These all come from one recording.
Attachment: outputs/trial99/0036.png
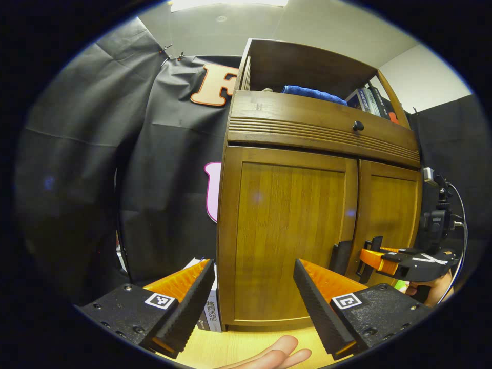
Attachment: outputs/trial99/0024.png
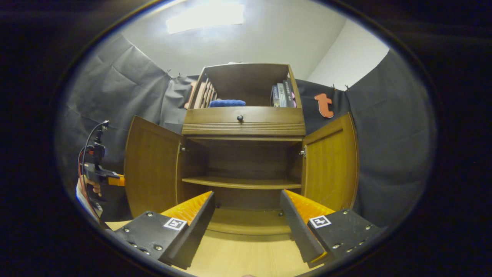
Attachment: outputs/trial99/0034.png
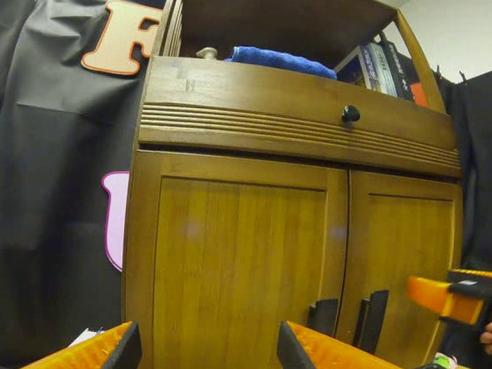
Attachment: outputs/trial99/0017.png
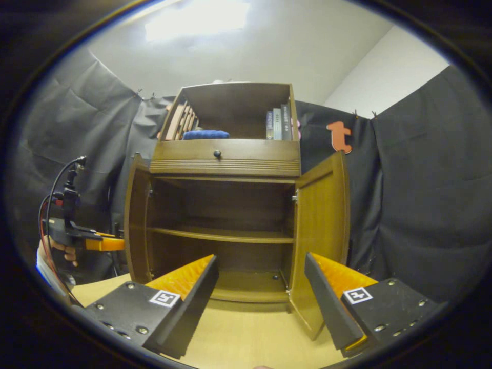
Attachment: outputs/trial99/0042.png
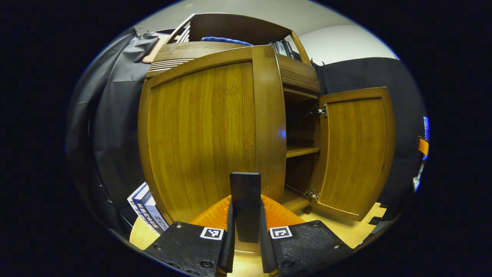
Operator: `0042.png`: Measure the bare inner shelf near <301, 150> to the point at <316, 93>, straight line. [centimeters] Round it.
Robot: 24
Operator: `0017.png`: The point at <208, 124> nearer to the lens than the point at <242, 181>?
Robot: no
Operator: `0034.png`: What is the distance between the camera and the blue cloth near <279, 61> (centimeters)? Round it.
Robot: 39
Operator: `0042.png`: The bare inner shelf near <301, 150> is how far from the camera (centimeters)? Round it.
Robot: 38
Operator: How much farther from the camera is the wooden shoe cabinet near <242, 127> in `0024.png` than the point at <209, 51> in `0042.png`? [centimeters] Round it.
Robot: 30
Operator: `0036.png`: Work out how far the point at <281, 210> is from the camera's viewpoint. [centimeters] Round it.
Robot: 28
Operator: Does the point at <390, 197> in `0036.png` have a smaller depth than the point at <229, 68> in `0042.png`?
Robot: no
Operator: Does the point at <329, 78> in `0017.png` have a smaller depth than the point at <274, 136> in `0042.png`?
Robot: no
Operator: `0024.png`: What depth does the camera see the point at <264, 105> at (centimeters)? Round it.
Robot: 111
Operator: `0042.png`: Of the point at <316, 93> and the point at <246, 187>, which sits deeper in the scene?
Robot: point at <316, 93>
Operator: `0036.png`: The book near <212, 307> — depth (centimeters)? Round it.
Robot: 28
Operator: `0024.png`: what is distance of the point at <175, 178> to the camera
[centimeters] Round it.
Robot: 47
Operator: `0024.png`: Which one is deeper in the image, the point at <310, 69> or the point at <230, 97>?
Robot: point at <310, 69>
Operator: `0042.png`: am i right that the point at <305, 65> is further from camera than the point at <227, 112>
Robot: yes
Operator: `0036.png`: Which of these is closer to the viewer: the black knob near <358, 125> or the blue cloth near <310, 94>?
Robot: black knob
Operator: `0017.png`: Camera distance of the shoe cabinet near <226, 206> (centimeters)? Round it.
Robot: 93
